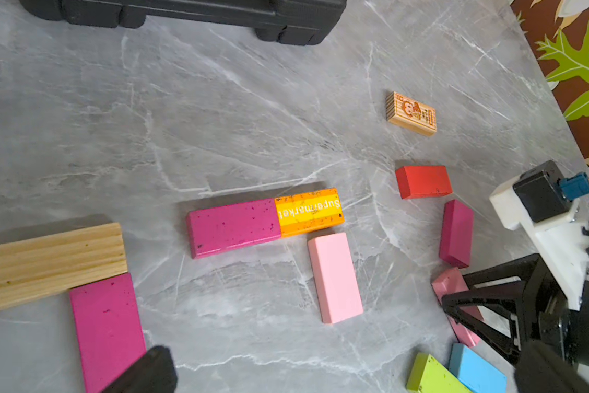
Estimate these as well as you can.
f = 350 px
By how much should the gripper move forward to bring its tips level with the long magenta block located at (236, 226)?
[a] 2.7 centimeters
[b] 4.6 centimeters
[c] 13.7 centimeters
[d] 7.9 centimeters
c
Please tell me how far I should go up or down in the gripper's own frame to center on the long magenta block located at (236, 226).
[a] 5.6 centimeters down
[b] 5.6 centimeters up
a
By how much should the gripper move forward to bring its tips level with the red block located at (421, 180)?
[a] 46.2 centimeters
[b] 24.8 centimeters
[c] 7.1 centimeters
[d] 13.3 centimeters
b
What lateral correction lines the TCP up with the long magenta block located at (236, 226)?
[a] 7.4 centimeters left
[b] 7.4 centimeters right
a
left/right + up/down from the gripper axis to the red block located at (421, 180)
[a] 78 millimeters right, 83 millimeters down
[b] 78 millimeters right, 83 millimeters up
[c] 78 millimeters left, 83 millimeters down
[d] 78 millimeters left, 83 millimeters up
a
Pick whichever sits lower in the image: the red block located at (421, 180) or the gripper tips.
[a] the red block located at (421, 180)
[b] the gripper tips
b
